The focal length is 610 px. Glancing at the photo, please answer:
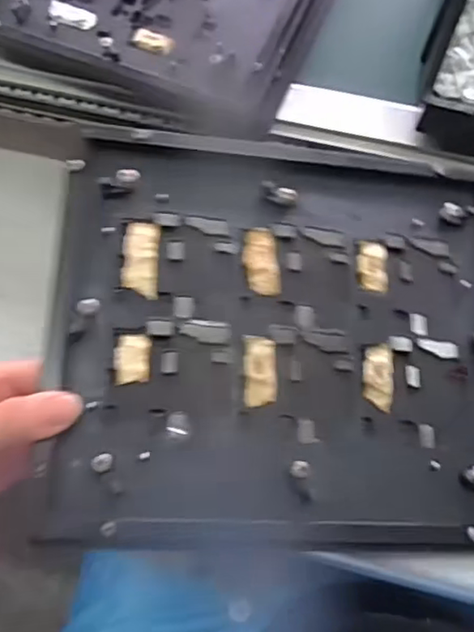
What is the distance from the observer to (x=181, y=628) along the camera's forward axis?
0.52 metres

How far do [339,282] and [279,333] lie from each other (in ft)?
0.17

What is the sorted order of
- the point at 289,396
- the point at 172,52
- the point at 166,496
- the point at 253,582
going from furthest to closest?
the point at 253,582 → the point at 172,52 → the point at 289,396 → the point at 166,496

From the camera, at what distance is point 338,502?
323 millimetres

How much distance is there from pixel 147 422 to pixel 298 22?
1.099ft

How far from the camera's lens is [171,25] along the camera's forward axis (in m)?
0.47

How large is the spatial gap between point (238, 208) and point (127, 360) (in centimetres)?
11.3

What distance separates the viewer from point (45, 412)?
0.967 feet

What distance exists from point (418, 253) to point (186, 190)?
15.0cm

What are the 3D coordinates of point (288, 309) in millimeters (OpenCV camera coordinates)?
(30, -4, 356)

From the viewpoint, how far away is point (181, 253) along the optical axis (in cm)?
35.7

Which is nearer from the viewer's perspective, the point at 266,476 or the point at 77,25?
the point at 266,476

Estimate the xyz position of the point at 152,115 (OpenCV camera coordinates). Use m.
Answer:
(-0.067, -0.160, 0.487)

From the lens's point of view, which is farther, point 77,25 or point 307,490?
point 77,25

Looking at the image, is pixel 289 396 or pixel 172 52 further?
pixel 172 52

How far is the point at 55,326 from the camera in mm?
321

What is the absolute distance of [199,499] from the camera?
0.31m

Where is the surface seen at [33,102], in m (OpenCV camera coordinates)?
(-0.168, -0.176, 0.506)

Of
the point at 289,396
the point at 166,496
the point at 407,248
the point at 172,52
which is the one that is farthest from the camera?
the point at 172,52

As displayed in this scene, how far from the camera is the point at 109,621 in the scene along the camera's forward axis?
0.53 m

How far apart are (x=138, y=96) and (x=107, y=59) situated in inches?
1.34

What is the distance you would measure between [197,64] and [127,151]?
134 mm

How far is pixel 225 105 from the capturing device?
0.44 metres
